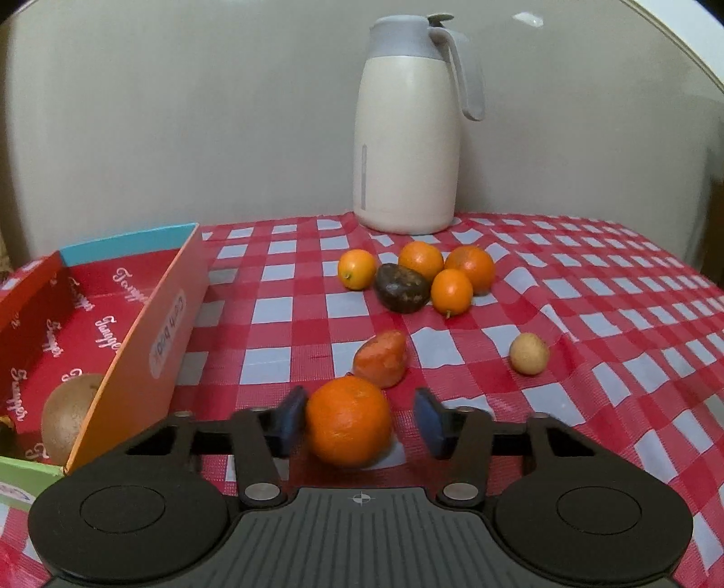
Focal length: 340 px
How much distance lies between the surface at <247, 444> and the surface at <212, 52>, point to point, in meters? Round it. Roughly 0.50 m.
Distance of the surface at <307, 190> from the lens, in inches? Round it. Approximately 19 in.
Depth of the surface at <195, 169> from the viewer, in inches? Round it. Around 17 in.
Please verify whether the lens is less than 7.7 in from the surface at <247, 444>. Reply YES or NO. YES
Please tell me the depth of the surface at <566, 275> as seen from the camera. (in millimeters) It's about 307 mm away.
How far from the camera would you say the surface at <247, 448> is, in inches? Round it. The camera is 3 in from the surface at <247, 448>.
